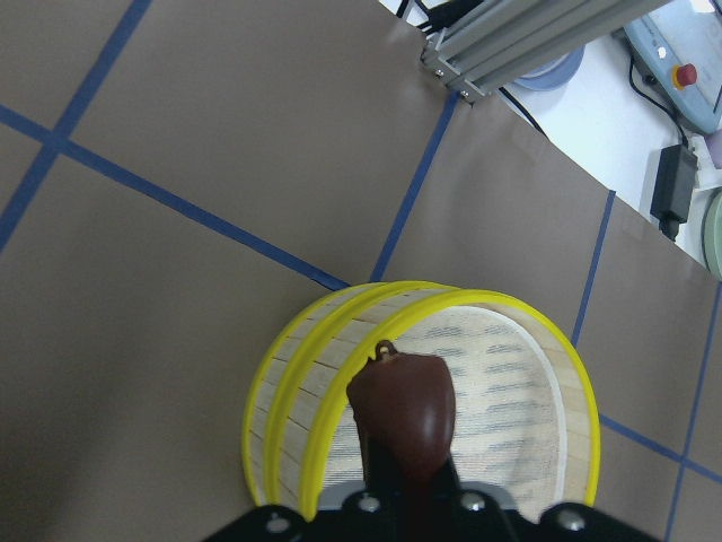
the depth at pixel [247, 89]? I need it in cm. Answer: 38.7 cm.
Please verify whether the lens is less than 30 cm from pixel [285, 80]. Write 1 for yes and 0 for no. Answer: 0
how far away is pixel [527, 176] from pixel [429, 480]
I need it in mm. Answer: 441 mm.
